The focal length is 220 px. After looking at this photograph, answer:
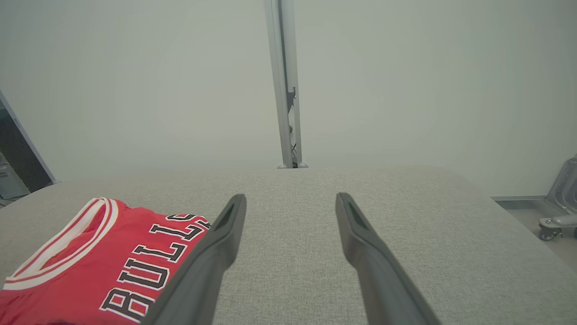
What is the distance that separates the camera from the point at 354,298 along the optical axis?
227 mm

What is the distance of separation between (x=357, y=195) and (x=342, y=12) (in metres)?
0.508

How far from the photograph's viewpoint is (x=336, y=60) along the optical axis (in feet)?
2.086

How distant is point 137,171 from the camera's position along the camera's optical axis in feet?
2.786

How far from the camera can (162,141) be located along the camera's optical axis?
790 millimetres

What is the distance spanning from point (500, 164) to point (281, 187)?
80.5 centimetres

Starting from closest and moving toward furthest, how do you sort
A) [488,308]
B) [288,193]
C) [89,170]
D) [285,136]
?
[488,308] < [288,193] < [285,136] < [89,170]

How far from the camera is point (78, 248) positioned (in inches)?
10.57

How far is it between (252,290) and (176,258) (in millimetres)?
93

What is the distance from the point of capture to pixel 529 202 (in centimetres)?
80.3

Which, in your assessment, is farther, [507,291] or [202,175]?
[202,175]

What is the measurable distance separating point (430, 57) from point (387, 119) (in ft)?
0.641

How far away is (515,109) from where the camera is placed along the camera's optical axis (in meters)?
0.645

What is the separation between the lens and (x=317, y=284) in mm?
242

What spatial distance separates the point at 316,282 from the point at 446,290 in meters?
0.135

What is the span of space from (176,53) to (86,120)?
16.78 inches

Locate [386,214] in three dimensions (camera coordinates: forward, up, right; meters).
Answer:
(0.335, -0.050, 0.148)

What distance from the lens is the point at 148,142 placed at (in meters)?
0.795

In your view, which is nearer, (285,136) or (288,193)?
(288,193)

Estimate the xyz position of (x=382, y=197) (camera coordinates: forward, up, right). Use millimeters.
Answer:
(372, -27, 157)

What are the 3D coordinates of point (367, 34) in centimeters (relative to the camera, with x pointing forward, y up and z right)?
(59.5, 39.9, 21.5)

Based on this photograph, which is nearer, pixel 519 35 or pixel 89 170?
pixel 519 35

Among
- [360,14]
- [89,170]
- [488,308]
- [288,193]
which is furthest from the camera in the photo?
[89,170]
